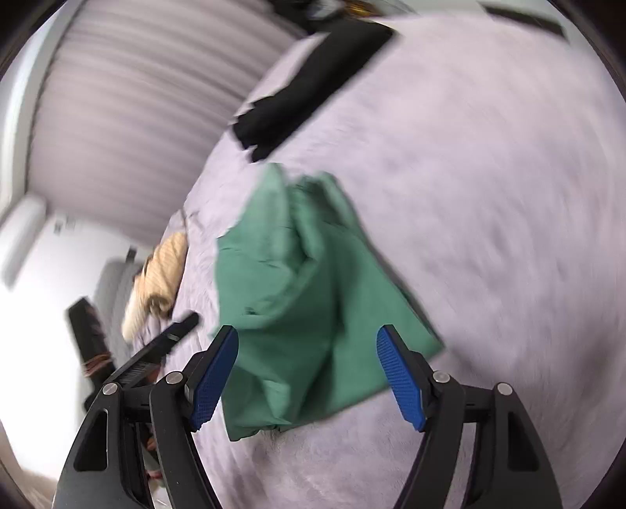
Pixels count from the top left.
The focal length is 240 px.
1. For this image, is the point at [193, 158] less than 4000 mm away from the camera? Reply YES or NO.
YES
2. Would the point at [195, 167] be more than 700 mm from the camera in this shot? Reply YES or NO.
YES
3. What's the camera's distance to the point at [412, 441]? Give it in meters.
Roughly 0.131 m.
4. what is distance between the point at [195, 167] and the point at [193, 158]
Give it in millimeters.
Just about 78 mm.
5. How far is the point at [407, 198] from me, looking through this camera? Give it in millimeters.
That's 210 mm.
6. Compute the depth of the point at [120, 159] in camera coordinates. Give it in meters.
Roughly 1.248 m.
